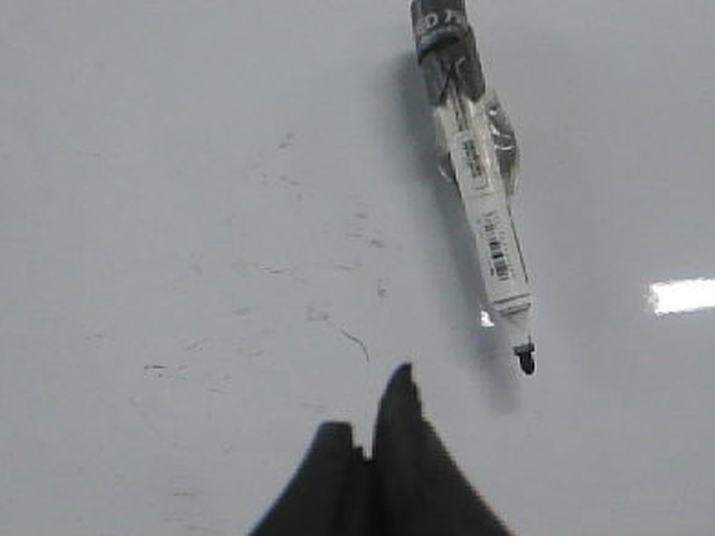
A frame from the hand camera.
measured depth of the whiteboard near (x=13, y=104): 35.1 cm
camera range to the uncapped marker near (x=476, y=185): 30.6 cm
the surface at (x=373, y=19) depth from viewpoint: 34.4 cm
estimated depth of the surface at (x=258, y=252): 33.5 cm
